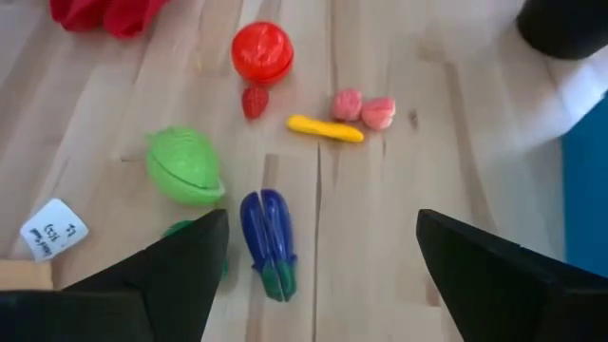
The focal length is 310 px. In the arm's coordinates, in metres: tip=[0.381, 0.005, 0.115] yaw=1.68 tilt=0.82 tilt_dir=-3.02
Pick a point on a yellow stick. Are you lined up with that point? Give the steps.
Yellow stick: pixel (324, 127)
Spot straight below the gripper: (319, 273)
Gap right in the image ≈ 0.006 m
Gap up in the image ≈ 0.113 m
Image right, in the arm's axes = (cos(yaw), sin(yaw)) = (cos(1.68), sin(1.68)) = (-0.109, 0.994)
Image up, in the arm's axes = (-sin(yaw), cos(yaw)) = (-0.994, -0.109)
Move = gap right × image right + gap up × image up = 0.006 × (-0.109, 0.994) + 0.113 × (-0.994, -0.109) = (-0.113, -0.006) m
New position = tip + move = (0.381, 0.005) + (-0.113, -0.006) = (0.268, -0.001) m
Length of the move = √((-0.113)² + (-0.006)²) = 0.113 m
Lined up (within 0.02 m)? 0.113 ≥ 0.02, so no
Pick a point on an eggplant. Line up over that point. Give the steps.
Eggplant: pixel (268, 243)
Spot straight below the gripper: (319, 273)
Gap right in the image ≈ -0.034 m
Gap up in the image ≈ 0.015 m
Image right, in the arm's axes = (cos(yaw), sin(yaw)) = (cos(1.68), sin(1.68)) = (-0.109, 0.994)
Image up, in the arm's axes = (-sin(yaw), cos(yaw)) = (-0.994, -0.109)
Move = gap right × image right + gap up × image up = -0.034 × (-0.109, 0.994) + 0.015 × (-0.994, -0.109) = (-0.011, -0.035) m
New position = tip + move = (0.381, 0.005) + (-0.011, -0.035) = (0.370, -0.030) m
Length of the move = √((-0.011)² + (-0.035)²) = 0.037 m
Lined up before moving (within 0.02 m)? 0.037 ≥ 0.02, so no
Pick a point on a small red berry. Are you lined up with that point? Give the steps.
Small red berry: pixel (254, 101)
Spot straight below the gripper: (319, 273)
Gap right in the image ≈ -0.052 m
Gap up in the image ≈ 0.134 m
Image right, in the arm's axes = (cos(yaw), sin(yaw)) = (cos(1.68), sin(1.68)) = (-0.109, 0.994)
Image up, in the arm's axes = (-sin(yaw), cos(yaw)) = (-0.994, -0.109)
Move = gap right × image right + gap up × image up = -0.052 × (-0.109, 0.994) + 0.134 × (-0.994, -0.109) = (-0.128, -0.066) m
New position = tip + move = (0.381, 0.005) + (-0.128, -0.066) = (0.253, -0.061) m
Length of the move = √((-0.128)² + (-0.066)²) = 0.144 m
Lined up (within 0.02 m)? 0.144 ≥ 0.02, so no
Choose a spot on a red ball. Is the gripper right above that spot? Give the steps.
Red ball: pixel (261, 50)
Spot straight below the gripper: (319, 273)
Gap right in the image ≈ -0.046 m
Gap up in the image ≈ 0.172 m
Image right, in the arm's axes = (cos(yaw), sin(yaw)) = (cos(1.68), sin(1.68)) = (-0.109, 0.994)
Image up, in the arm's axes = (-sin(yaw), cos(yaw)) = (-0.994, -0.109)
Move = gap right × image right + gap up × image up = -0.046 × (-0.109, 0.994) + 0.172 × (-0.994, -0.109) = (-0.166, -0.064) m
New position = tip + move = (0.381, 0.005) + (-0.166, -0.064) = (0.215, -0.059) m
Length of the move = √((-0.166)² + (-0.064)²) = 0.178 m
Lined up (within 0.02 m)? 0.178 ≥ 0.02, so no
